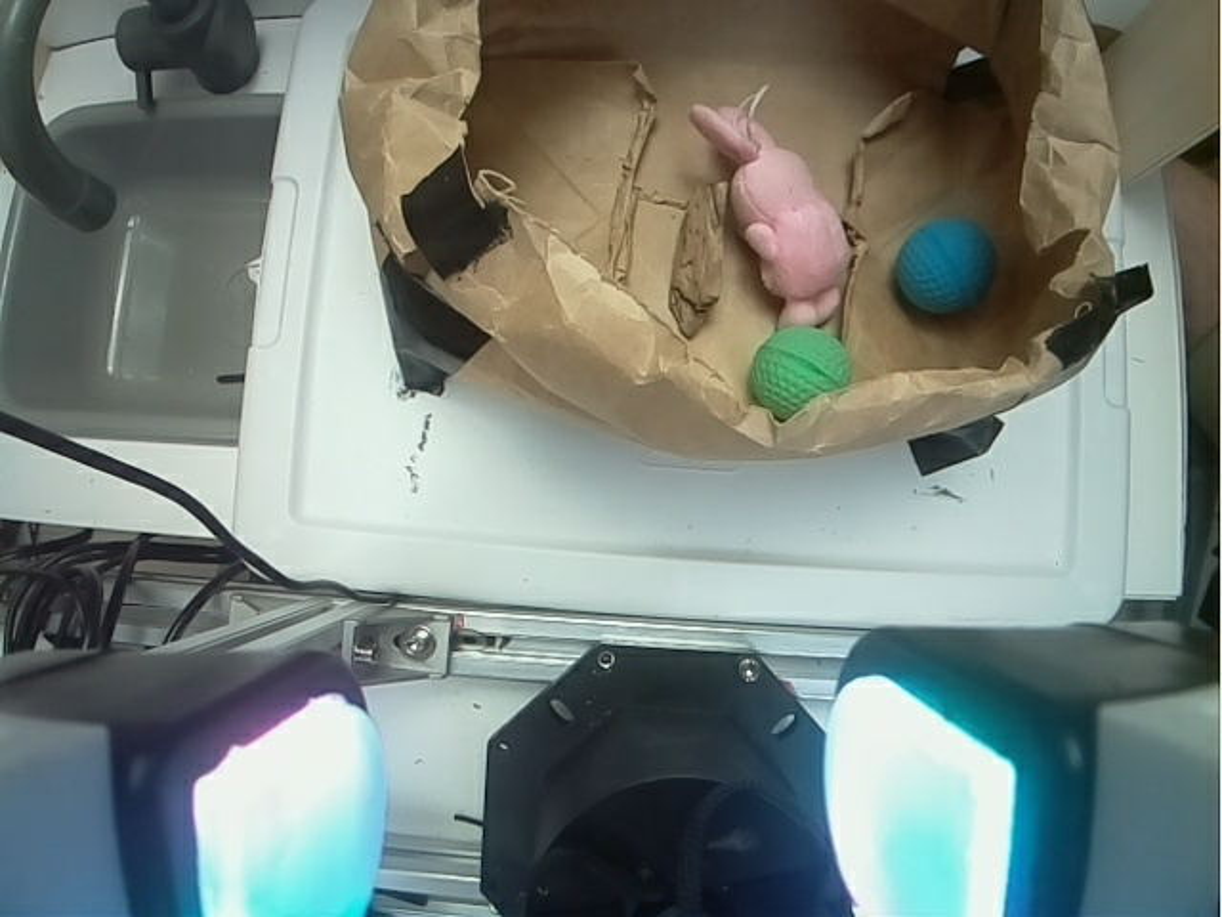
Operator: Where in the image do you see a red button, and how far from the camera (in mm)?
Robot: Not in the image.
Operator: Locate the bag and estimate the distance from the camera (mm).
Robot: 575,304, 164 mm
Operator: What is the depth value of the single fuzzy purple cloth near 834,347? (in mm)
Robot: Can't see any single fuzzy purple cloth.
